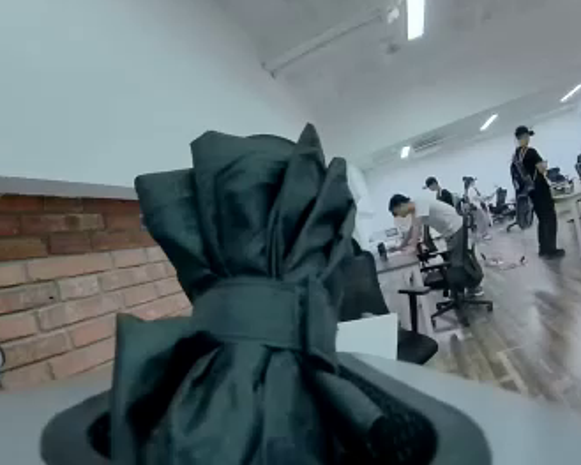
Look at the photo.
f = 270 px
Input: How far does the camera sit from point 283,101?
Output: Approximately 2.23 m.
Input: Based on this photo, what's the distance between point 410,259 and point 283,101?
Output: Approximately 1.79 m.
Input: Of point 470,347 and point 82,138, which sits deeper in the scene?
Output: Point 470,347.
